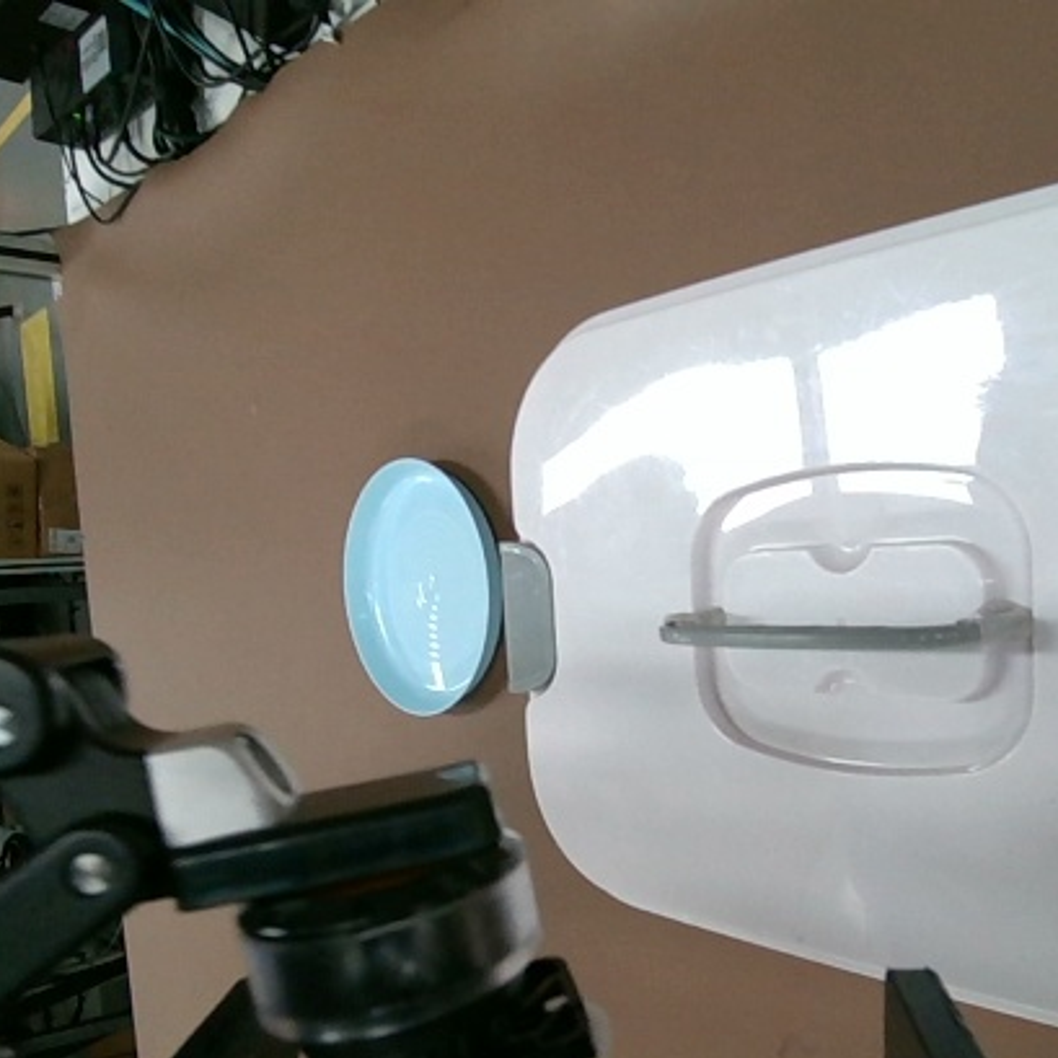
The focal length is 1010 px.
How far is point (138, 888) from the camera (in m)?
0.157
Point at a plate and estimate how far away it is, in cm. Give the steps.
Location: (422, 554)
Opposite edges: (422, 461), (422, 715)
Size in pixels = 715 - 461 = 254 px
Actual size ≈ 18.1 cm
Depth = focal length * actual size / size in pixels = 1010 * 18.1 / 254 = 72.0 cm
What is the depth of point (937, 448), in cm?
29.5
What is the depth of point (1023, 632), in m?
0.283
